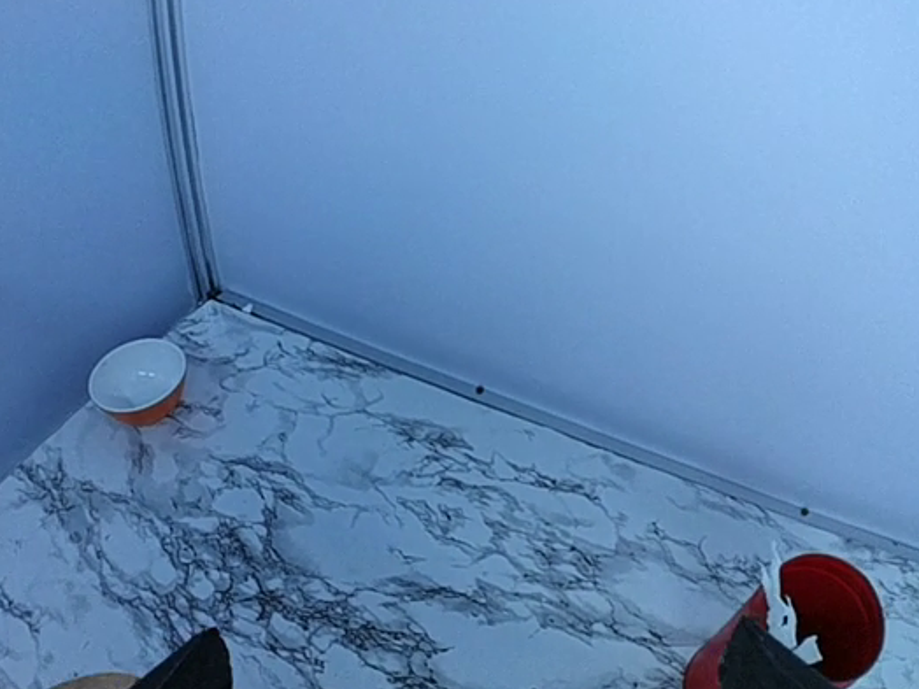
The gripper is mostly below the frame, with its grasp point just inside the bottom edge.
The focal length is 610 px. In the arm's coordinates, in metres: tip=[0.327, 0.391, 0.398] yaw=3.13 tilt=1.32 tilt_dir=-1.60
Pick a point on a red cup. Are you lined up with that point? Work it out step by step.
Red cup: pixel (839, 609)
Spot straight below the gripper: below the picture
Offset right in the picture ≈ 0.303 m
Offset up in the picture ≈ 0.127 m
Picture right, in the arm's axes = (cos(yaw), sin(yaw)) = (cos(3.13), sin(3.13)) = (-1.000, 0.012)
Picture up, in the arm's axes = (-sin(yaw), cos(yaw)) = (-0.012, -1.000)
Move = offset right · picture right + offset up · picture up = 0.303 · (-1.000, 0.012) + 0.127 · (-0.012, -1.000) = (-0.305, -0.123) m
New position = tip + move = (0.327, 0.391) + (-0.305, -0.123) = (0.022, 0.268) m
Length of the move = √((-0.305)² + (-0.123)²) = 0.329 m
Lined up (within 0.02 m)? 0.329 ≥ 0.02, so no
